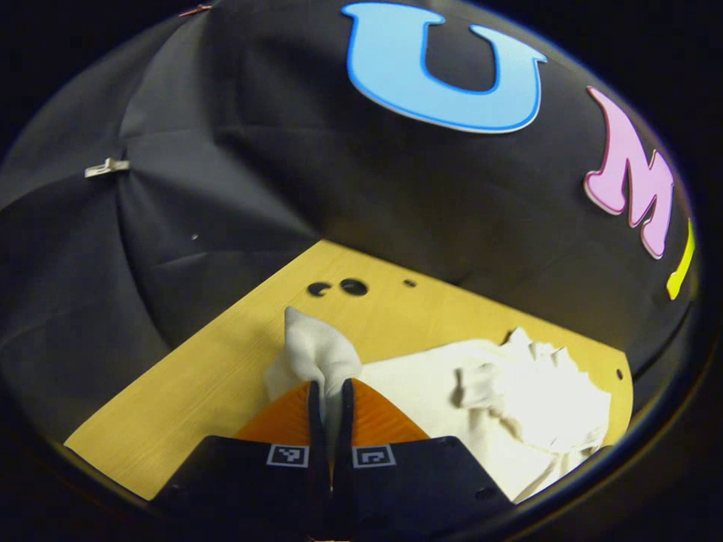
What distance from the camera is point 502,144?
0.254 metres

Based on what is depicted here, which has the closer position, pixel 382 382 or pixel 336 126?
pixel 382 382

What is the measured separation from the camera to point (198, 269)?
44.2cm

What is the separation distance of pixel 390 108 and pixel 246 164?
290mm

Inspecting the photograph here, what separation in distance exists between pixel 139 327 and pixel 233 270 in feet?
1.004

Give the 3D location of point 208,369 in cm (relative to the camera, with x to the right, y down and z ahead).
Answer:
(-17.5, 13.1, 21.6)

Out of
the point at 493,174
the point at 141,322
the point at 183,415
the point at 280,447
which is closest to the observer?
the point at 280,447

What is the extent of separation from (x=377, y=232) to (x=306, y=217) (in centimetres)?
14.9

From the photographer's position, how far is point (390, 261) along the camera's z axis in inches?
19.96

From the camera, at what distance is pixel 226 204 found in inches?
16.22

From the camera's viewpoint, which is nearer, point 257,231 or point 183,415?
point 183,415

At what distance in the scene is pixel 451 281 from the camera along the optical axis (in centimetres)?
48.2

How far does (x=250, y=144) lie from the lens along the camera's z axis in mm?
356

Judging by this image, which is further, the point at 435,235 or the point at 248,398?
the point at 435,235

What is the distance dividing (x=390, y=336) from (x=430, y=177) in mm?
277

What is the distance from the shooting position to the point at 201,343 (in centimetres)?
24.4

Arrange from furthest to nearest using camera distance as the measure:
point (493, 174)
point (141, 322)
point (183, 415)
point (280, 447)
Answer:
point (141, 322)
point (493, 174)
point (183, 415)
point (280, 447)

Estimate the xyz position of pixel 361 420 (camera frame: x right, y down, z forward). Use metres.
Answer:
(0.002, 0.076, 0.089)

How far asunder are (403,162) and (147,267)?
563 mm

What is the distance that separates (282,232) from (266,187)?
0.382 feet

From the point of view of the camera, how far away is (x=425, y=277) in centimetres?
50.1

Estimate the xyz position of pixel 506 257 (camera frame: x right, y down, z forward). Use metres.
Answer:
(0.269, -0.029, 0.388)

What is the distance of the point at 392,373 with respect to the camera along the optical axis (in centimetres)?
26.5
